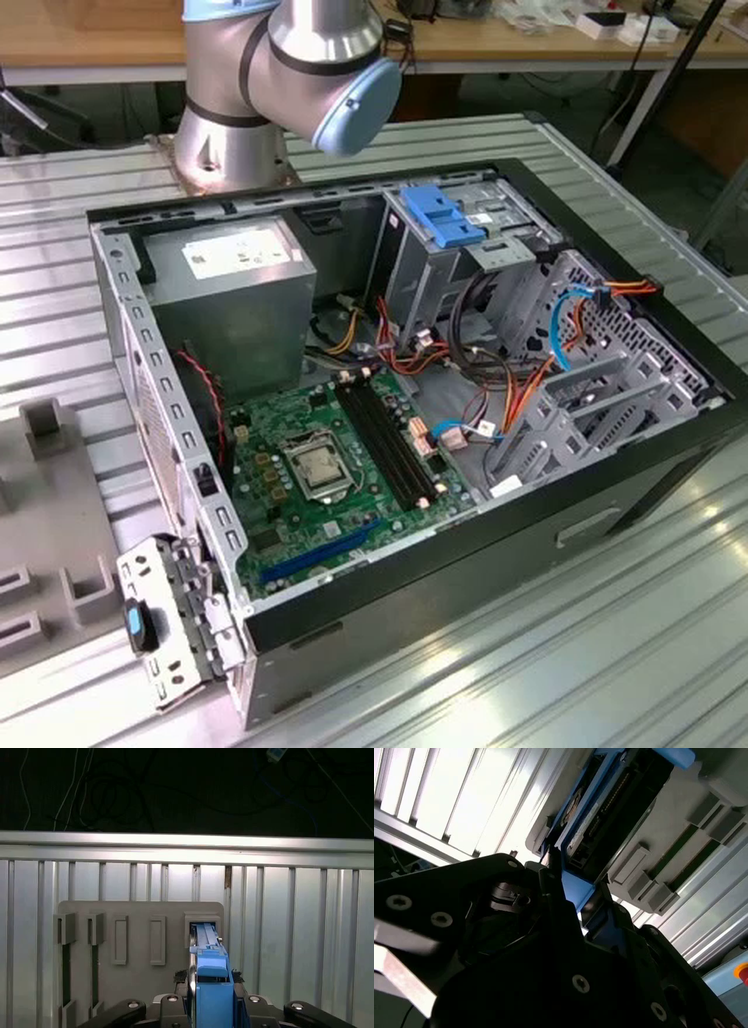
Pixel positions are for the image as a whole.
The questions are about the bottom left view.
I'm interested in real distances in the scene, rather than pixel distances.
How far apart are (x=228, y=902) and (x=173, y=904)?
7.1cm

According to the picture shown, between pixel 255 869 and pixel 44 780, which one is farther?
pixel 44 780

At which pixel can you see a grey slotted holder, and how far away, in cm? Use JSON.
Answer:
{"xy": [141, 916], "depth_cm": 28.3}

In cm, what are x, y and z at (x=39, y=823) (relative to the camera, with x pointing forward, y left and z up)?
(114.9, 74.1, 33.9)

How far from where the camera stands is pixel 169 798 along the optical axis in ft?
3.61

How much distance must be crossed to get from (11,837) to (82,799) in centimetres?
96.4

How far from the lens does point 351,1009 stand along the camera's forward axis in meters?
0.29

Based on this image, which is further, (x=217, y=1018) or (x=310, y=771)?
(x=310, y=771)

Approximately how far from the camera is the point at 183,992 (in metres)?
0.13

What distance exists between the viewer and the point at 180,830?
3.596 feet

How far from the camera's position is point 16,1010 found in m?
0.30

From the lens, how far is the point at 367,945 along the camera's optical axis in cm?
28.8

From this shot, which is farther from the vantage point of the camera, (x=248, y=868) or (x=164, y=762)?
(x=164, y=762)

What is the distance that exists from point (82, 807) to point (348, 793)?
1.27m

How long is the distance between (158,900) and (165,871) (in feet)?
0.13

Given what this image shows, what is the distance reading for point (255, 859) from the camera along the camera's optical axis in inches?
11.38

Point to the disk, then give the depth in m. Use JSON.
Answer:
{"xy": [205, 937], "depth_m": 0.202}

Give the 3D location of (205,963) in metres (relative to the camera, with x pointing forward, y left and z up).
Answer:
(0.139, -0.012, -0.044)

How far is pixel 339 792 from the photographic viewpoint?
1068 millimetres
